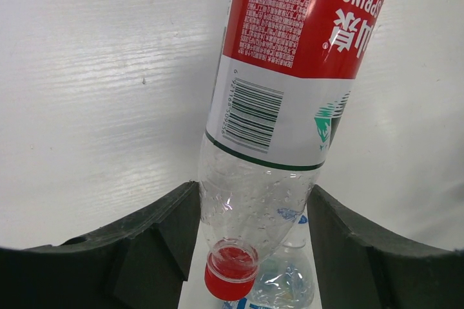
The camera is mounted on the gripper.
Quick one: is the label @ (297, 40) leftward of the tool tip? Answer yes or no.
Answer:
No
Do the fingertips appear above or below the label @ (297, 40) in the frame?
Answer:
Below
